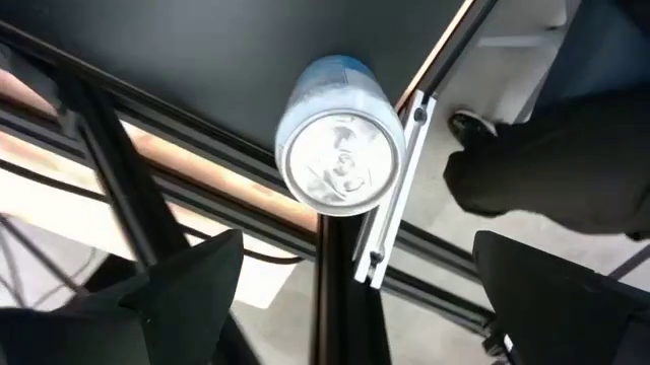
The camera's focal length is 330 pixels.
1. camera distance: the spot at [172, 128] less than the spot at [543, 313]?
no
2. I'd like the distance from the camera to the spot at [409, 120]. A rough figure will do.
From the viewpoint of this photo, the spot at [409, 120] is 9 inches away.
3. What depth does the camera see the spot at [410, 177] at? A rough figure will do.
Seen from the camera, the spot at [410, 177] lies at a depth of 9 inches.
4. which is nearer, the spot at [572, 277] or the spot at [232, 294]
Between the spot at [572, 277] and the spot at [232, 294], the one more in the foreground is the spot at [572, 277].
